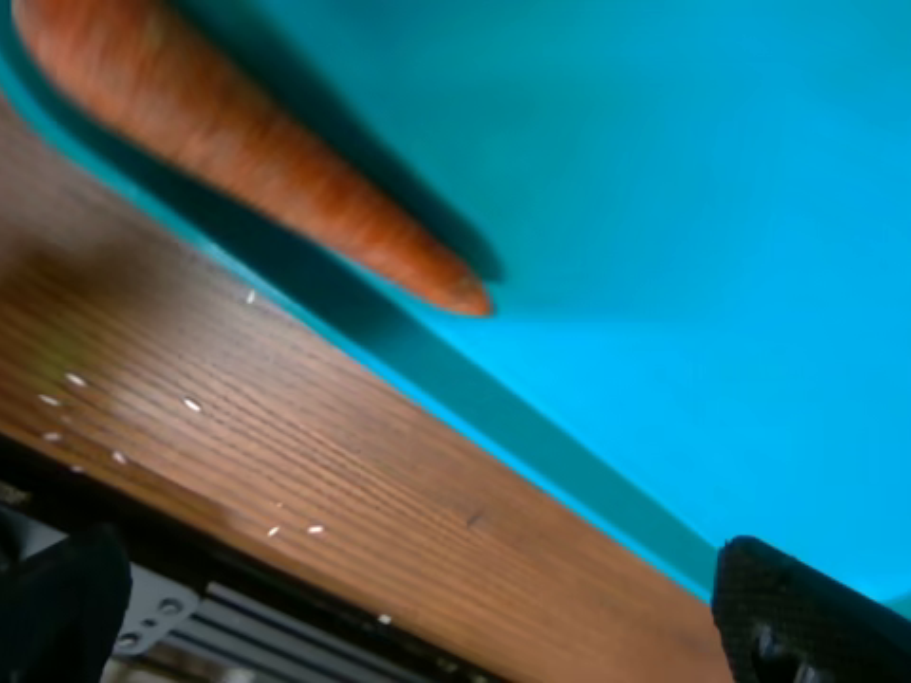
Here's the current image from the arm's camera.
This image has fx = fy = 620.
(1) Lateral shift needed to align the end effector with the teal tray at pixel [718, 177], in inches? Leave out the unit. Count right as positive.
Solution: +3.1
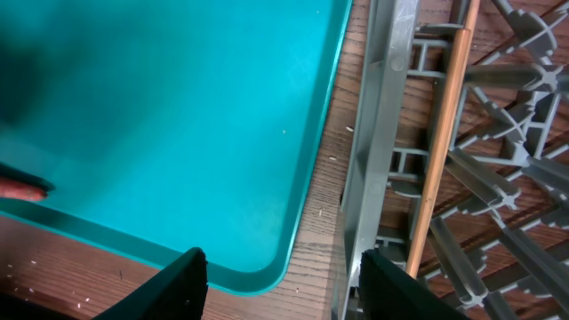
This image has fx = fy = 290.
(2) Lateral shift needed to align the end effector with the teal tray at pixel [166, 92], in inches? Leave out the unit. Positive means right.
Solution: -3.9
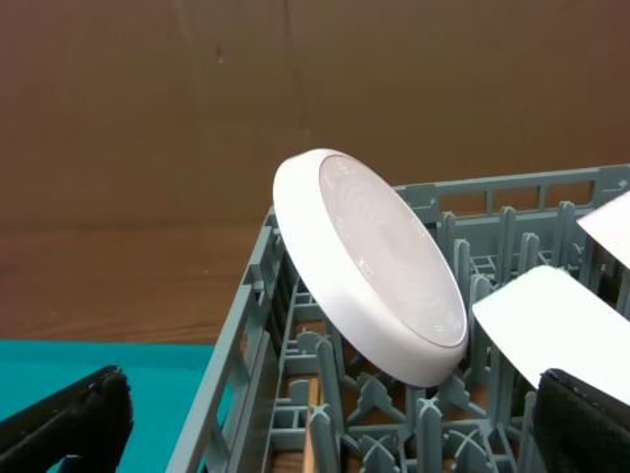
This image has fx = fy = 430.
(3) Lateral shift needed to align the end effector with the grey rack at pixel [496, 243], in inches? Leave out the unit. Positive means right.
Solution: +6.6
